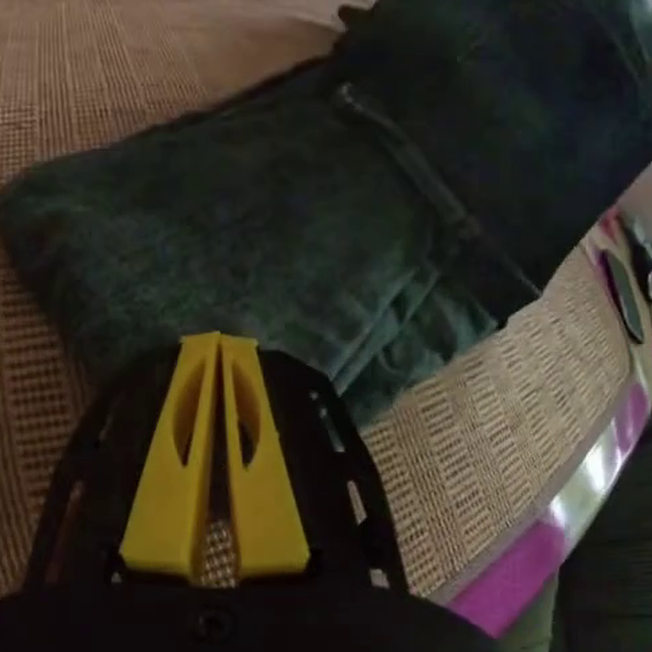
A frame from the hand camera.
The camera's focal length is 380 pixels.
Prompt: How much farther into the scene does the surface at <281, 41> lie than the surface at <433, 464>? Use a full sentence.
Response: The surface at <281, 41> is farther from the camera than the surface at <433, 464> by 18.9 cm.

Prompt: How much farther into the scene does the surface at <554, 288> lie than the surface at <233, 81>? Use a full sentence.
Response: The surface at <554, 288> is farther from the camera than the surface at <233, 81> by 11.0 cm.

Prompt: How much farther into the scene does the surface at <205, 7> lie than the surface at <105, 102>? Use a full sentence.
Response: The surface at <205, 7> is farther from the camera than the surface at <105, 102> by 16.4 cm.

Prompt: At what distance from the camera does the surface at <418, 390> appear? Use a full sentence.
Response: The camera is separated from the surface at <418, 390> by 28.1 cm.

